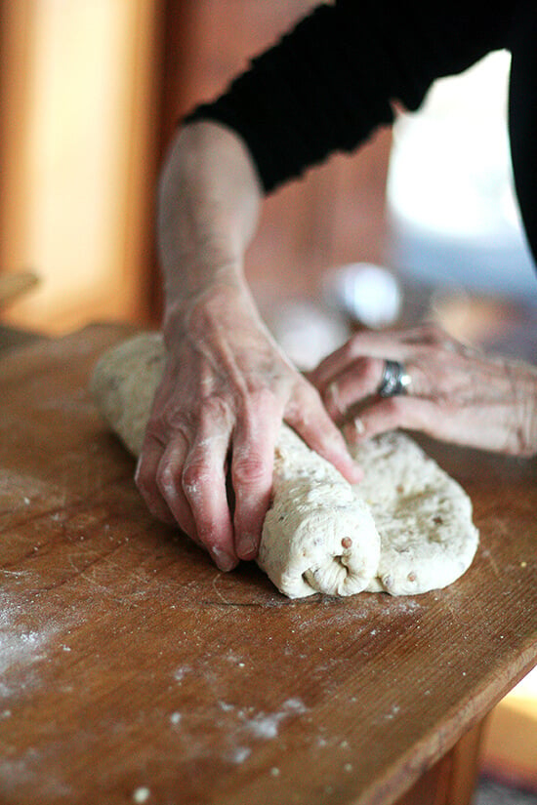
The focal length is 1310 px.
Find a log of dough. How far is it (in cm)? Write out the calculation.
Pixel: (322, 503)
Opposite edges: (94, 380), (463, 570)
Apparent size = sqrt((463 - 94)**2 + (570 - 380)**2) = 415 px
Real size ~ 26.0 cm
Distance = focal length * real size / apparent size = 1310 * 26.0 / 415 = 82.1 cm
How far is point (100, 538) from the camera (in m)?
0.839
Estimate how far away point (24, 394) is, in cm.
104.0
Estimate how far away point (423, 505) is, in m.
0.866
